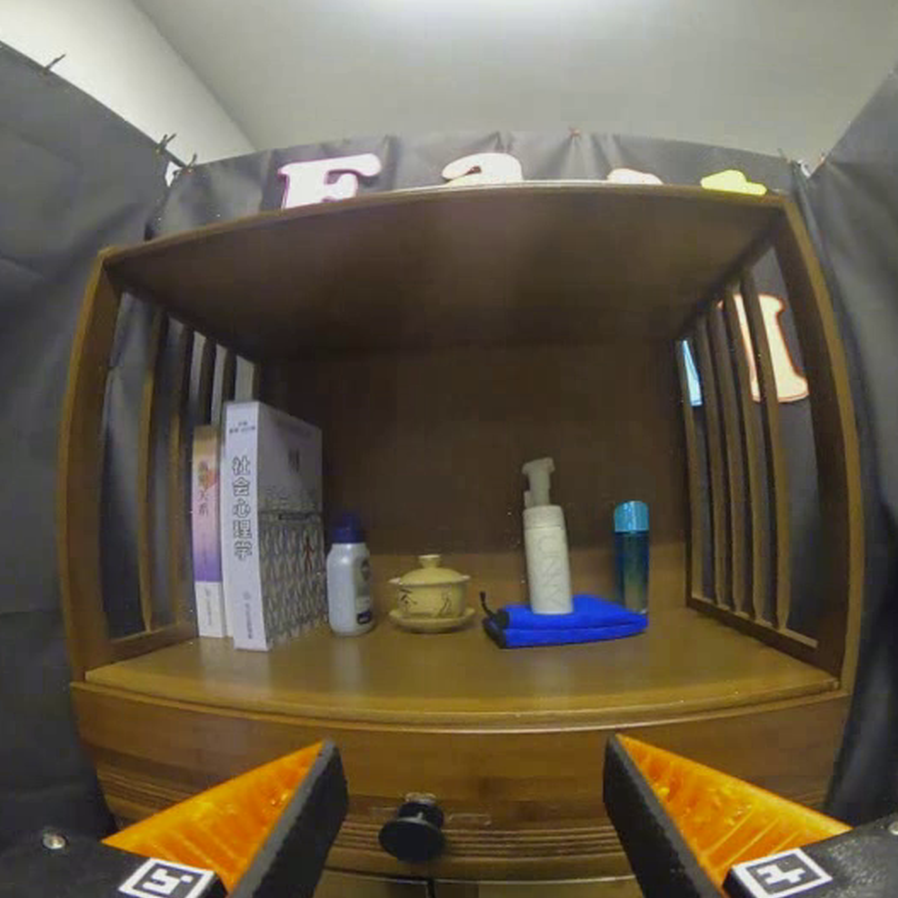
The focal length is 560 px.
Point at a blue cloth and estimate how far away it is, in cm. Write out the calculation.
Pixel: (566, 622)
Edge pixels: (486, 629), (642, 613)
Span in pixels = √((642 − 486)² + (629 − 613)²) = 157 px
True span ≈ 14.2 cm
Depth = focal length × true span ÷ span in pixels = 560 × 14.2 ÷ 157 = 50.6 cm
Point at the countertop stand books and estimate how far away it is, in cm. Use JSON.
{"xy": [256, 532], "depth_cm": 45.4}
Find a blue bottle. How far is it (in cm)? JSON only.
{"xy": [633, 552], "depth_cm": 54.5}
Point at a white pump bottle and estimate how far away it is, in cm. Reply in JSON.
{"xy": [546, 544], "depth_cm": 56.3}
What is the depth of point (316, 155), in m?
1.261
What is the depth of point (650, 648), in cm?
43.3
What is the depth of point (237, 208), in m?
1.190
